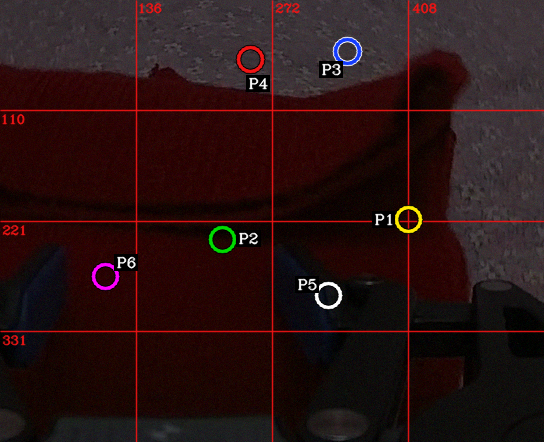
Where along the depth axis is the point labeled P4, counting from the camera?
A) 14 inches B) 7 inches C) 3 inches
A
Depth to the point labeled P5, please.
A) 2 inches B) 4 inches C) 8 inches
B
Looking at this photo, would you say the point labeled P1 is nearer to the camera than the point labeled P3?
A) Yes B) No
A
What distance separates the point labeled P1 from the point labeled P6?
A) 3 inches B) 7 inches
A
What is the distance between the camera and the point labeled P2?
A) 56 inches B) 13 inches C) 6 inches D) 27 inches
C
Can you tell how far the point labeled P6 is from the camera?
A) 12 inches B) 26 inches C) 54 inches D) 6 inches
D
